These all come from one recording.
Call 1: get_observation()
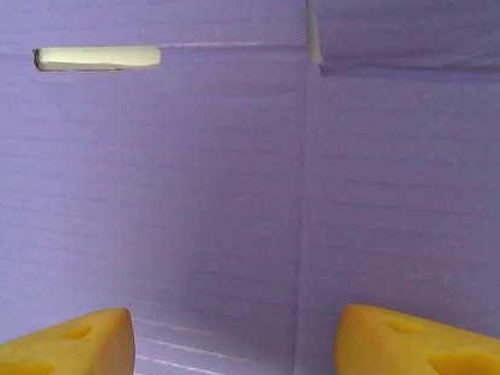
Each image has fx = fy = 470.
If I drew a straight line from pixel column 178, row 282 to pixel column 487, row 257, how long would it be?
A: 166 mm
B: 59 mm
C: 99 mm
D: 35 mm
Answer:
B
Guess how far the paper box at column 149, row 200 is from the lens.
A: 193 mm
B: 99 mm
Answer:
B
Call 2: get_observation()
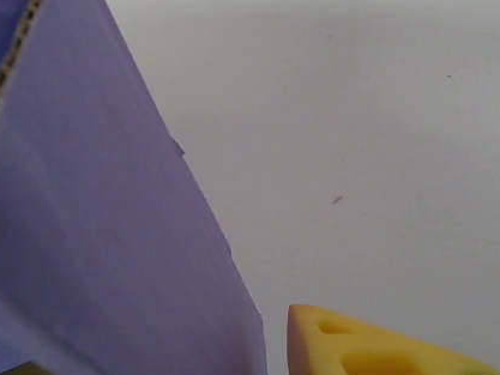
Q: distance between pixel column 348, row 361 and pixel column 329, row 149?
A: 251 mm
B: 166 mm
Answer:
B
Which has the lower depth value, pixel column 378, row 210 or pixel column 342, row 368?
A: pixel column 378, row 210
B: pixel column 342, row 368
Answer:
B
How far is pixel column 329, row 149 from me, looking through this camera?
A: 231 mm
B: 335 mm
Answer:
A
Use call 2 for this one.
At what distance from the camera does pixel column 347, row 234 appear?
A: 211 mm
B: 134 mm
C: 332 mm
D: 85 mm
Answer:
A
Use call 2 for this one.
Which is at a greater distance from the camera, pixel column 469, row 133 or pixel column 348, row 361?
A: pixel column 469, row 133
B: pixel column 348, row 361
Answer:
A
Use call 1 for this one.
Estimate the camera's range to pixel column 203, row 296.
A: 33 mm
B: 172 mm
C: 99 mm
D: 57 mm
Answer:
C
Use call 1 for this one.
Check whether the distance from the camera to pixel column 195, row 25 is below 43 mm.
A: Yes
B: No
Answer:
B
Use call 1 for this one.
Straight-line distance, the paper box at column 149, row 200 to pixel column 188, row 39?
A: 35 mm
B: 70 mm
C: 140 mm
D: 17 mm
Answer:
A
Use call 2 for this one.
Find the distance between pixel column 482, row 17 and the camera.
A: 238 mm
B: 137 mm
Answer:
A
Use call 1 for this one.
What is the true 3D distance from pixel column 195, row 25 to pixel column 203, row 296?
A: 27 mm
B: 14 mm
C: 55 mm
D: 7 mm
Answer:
C
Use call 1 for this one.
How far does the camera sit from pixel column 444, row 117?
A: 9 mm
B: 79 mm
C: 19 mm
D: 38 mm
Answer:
B
